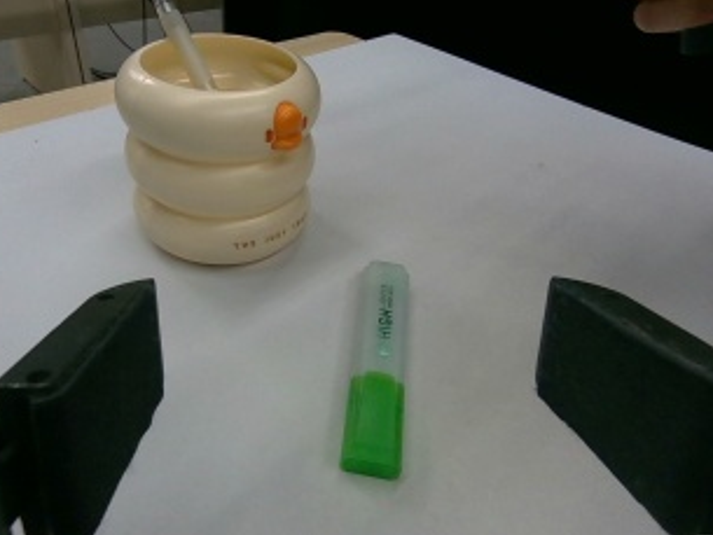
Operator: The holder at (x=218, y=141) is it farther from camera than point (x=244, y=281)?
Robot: no
